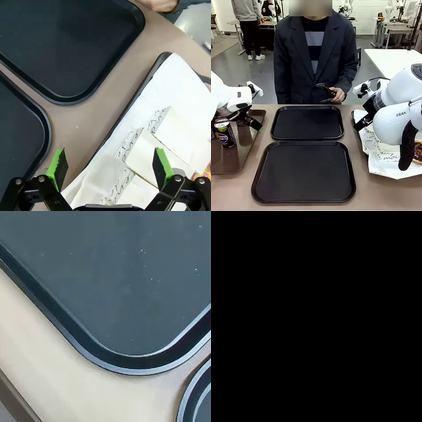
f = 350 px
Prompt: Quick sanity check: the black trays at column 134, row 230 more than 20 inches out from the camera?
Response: no

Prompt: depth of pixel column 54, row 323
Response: 10 inches

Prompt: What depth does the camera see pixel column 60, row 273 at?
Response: 10 inches

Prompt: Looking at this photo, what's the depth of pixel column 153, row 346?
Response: 10 inches

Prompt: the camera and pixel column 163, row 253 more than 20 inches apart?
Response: no

